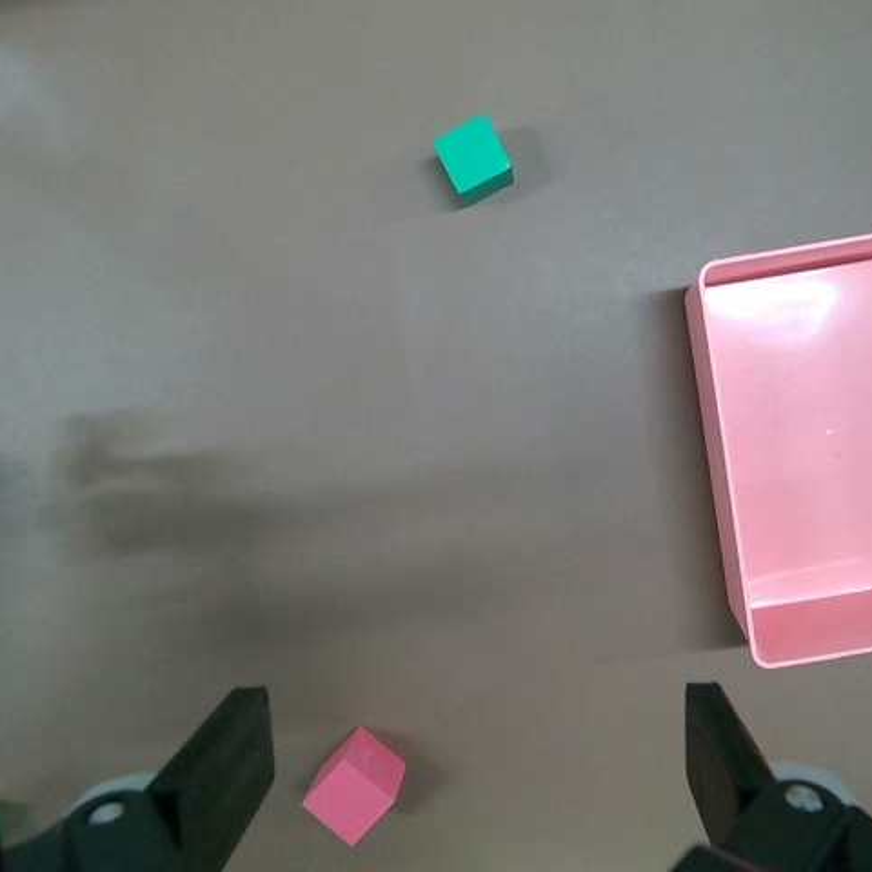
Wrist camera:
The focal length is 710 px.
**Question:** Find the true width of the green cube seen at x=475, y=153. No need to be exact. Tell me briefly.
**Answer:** Best guess: 0.05m.

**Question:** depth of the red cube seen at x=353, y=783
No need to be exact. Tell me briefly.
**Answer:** 0.62m, roughly.

